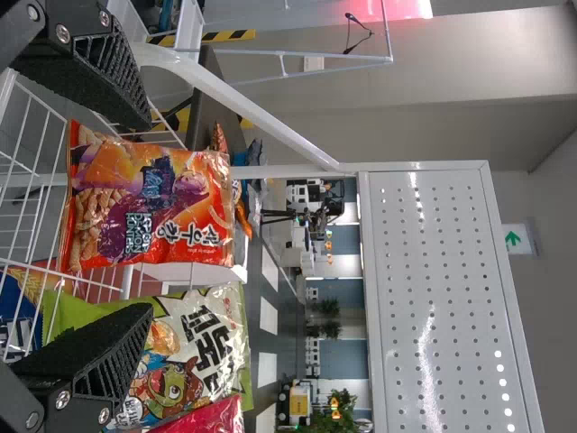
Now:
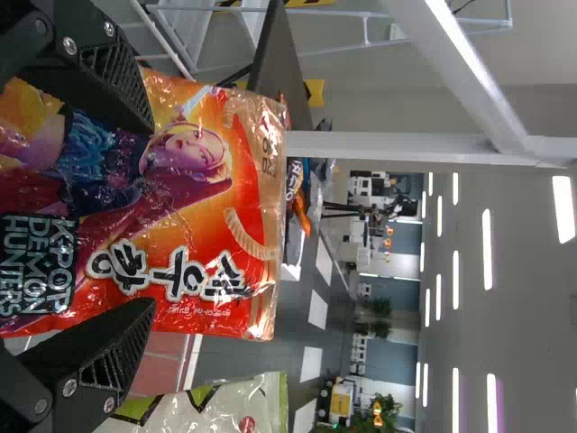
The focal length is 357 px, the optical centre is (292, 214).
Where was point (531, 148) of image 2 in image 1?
[339, 168]
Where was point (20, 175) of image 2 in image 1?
[129, 196]
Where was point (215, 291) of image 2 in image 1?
[207, 242]
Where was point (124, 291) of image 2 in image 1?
[170, 243]
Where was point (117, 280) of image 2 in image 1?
[167, 238]
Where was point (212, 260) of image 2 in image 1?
[204, 227]
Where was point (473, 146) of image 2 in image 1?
[316, 169]
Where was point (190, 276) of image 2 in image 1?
[196, 235]
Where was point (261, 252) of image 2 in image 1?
[224, 224]
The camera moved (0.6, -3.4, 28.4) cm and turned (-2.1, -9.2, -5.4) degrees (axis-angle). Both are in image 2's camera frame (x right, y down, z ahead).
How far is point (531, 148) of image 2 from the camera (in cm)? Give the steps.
Match in image 1: (339, 168)
Lens distortion: small
Without the rotation = (339, 168) rotated by (2.1, 9.2, 5.4) degrees = (404, 160)
Disparity in x = 404 − 531 = -127 px
Pixels from centre = 404 − 292 = 112 px
Depth = (focal length × move right − pixels from centre × move ahead) / disparity = (357 × 0.6 − 112 × 28.4) / (-127) = (214.2 − 3180.8) / (-127) = -2966.6 / (-127) = 23.4 cm
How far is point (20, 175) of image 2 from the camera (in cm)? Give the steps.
Match in image 1: (129, 196)
Lens distortion: small
Without the rotation = (129, 196) rotated by (2.1, 9.2, 5.4) degrees = (196, 172)
Disparity in x = 196 − 20 = 176 px
Pixels from centre = 196 − 292 = -96 px
Depth = (focal length × move right − pixels from centre × move ahead) / disparity = (357 × 0.6 − (-96) × 28.4) / 176 = (214.2 − (-2726.4)) / 176 = 2940.6 / 176 = 16.7 cm
